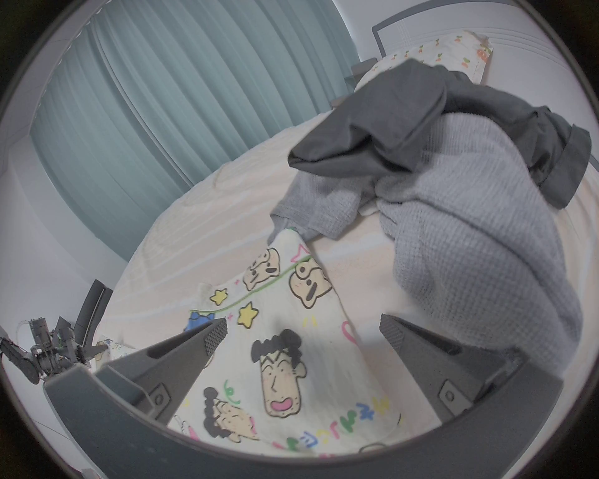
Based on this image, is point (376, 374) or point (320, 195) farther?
point (320, 195)

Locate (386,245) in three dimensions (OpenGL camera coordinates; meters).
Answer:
(0.078, -0.005, -0.134)

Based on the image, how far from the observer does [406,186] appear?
9.3 cm

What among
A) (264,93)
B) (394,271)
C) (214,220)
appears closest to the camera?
(394,271)

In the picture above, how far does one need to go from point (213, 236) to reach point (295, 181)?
0.19 metres

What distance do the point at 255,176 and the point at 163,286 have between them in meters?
0.34

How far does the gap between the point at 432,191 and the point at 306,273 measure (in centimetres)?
11.5

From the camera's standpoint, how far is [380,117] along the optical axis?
0.07m

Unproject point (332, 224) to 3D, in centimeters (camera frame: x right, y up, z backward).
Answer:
(3.0, 1.4, -14.5)

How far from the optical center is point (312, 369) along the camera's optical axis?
0.312ft

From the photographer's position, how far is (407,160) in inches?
2.77

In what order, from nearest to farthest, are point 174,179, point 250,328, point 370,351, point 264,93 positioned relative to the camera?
1. point 370,351
2. point 250,328
3. point 264,93
4. point 174,179

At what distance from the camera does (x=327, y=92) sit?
3.268 ft

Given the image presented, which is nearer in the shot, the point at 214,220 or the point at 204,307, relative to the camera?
the point at 204,307

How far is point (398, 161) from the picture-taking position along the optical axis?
72mm

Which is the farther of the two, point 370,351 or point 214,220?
point 214,220

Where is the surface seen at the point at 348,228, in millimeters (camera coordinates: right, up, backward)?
(51, 11, -163)

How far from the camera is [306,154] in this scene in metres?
0.14

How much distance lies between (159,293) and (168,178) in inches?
53.66

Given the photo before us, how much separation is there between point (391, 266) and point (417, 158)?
0.08 metres

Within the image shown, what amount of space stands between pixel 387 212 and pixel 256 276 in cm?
14.2

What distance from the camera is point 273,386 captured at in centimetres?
9.5

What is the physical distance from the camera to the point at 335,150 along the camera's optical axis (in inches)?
4.18
